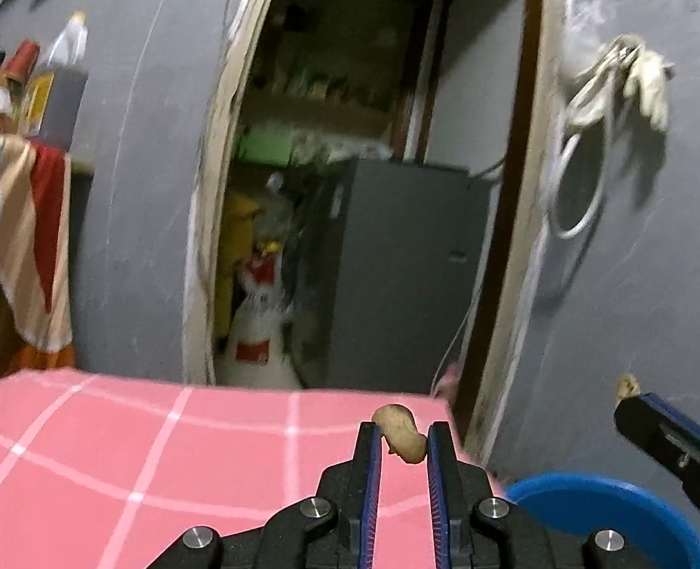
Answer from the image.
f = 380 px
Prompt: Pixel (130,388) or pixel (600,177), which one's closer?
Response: pixel (130,388)

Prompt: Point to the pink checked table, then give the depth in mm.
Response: (86,477), 188 millimetres

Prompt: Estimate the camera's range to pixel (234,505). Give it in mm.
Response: 206

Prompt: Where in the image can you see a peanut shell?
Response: (401,432)

